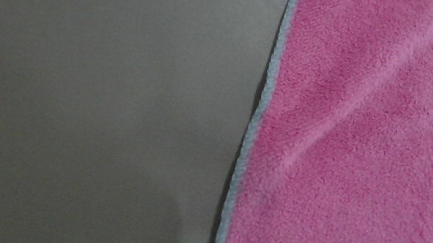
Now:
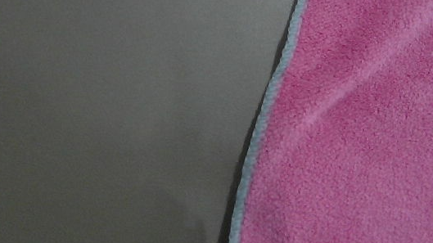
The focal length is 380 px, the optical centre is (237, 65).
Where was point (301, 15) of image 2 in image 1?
[280, 57]
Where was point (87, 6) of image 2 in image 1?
[69, 58]
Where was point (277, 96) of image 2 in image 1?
[257, 138]
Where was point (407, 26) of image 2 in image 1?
[384, 64]
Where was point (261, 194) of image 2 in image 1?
[240, 237]
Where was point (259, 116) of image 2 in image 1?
[238, 159]
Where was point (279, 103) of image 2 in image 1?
[258, 146]
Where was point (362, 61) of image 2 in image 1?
[339, 101]
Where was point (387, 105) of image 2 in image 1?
[365, 143]
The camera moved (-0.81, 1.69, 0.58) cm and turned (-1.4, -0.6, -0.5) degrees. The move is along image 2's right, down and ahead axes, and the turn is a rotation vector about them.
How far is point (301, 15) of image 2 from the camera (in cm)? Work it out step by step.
Match in image 1: (280, 57)
Lens distortion: small
Corrected for the turn = (280, 57) rotated by (1.4, 0.6, 0.5) degrees = (284, 48)
Disparity in y = 48 - 15 = 33 px
Pixels from centre = 48 - 65 = -17 px
Depth = (focal length * move down - pixels from centre * move ahead) / disparity = (380 * 1.69 - (-17) * 0.58) / 33 = (642.2 - (-9.86)) / 33 = 652.06 / 33 = 19.8 cm
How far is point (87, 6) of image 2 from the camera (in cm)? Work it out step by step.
Match in image 1: (69, 58)
Lens distortion: small
Corrected for the turn = (69, 58) rotated by (1.4, 0.6, 0.5) degrees = (74, 47)
Disparity in y = 47 - 6 = 41 px
Pixels from centre = 47 - 65 = -18 px
Depth = (focal length * move down - pixels from centre * move ahead) / disparity = (380 * 1.69 - (-18) * 0.58) / 41 = (642.2 - (-10.44)) / 41 = 652.64 / 41 = 15.9 cm
